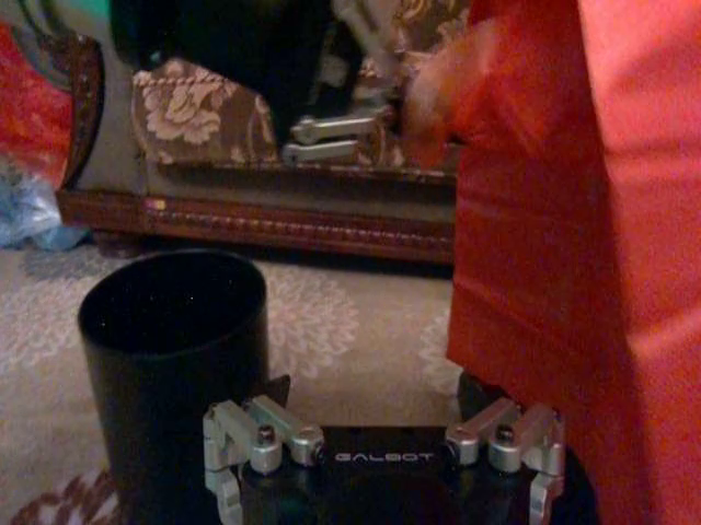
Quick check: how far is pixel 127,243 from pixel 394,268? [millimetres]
Approx. 845 mm.

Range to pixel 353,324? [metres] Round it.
Approx. 0.92 m.

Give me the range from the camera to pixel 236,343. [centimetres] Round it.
Approx. 42 cm.

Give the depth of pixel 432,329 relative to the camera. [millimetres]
Approx. 917 mm.

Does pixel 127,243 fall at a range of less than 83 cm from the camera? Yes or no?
No.

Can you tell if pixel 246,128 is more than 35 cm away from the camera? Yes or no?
Yes.

